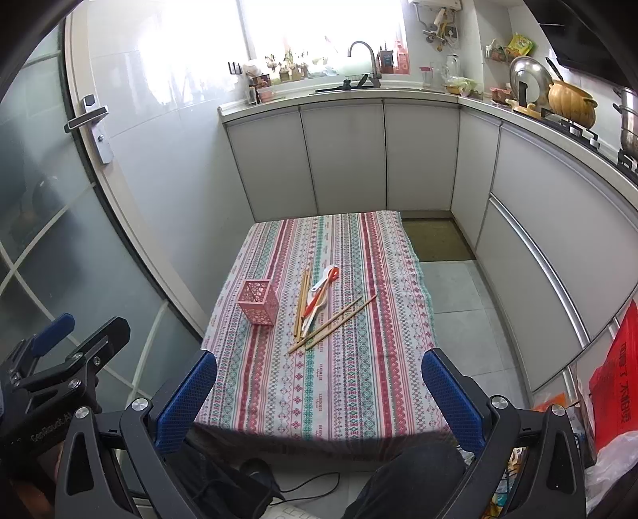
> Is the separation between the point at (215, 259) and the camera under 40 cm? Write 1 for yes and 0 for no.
0
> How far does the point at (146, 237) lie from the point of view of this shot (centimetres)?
49.2 cm
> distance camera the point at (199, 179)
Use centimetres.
89.5 cm
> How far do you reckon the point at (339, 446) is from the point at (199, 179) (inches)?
42.0 in
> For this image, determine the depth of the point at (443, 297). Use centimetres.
100.1 cm
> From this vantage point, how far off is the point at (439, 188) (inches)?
48.4 in
